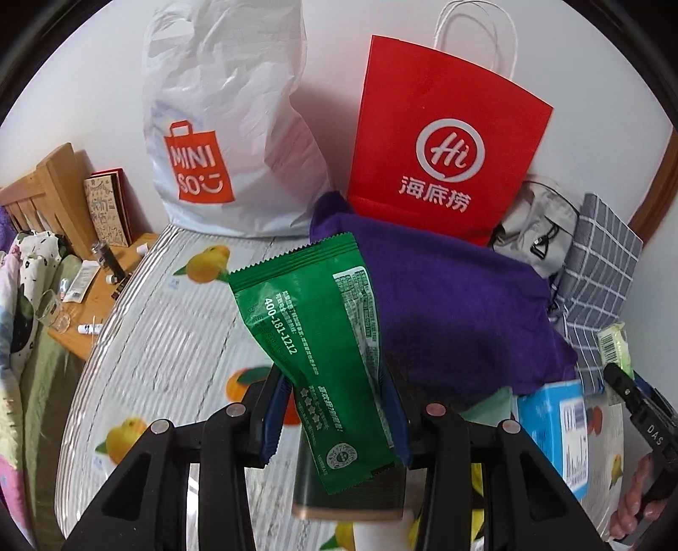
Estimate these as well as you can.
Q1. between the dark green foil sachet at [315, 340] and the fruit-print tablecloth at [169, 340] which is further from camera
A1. The fruit-print tablecloth.

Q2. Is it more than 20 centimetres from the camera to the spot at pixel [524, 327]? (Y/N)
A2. Y.

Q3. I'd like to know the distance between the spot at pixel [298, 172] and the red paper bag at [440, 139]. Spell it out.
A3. Seventeen centimetres.

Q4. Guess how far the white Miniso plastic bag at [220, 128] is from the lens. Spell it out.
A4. Eighteen centimetres.

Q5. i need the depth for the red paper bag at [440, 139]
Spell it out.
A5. Twenty-four centimetres.

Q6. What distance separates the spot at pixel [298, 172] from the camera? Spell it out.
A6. Twenty-seven centimetres.

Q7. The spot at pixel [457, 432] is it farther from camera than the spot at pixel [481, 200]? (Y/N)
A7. N.

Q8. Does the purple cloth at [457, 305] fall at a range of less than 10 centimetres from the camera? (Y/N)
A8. N.

